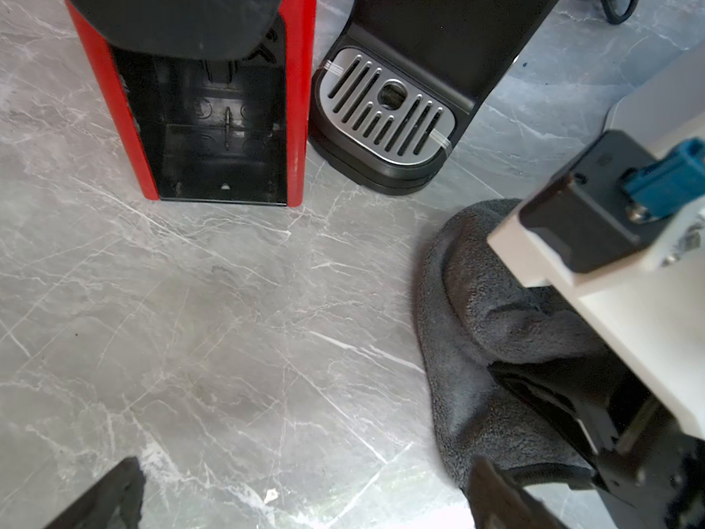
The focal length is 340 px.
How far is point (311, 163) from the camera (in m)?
0.26
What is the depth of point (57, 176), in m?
0.23
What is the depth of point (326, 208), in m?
0.25
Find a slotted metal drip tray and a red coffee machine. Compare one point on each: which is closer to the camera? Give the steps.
Slotted metal drip tray: pixel (389, 117), depth ≈ 24.9 cm
Red coffee machine: pixel (203, 50), depth ≈ 9.7 cm
Depths: 9.7 < 24.9
Answer: red coffee machine
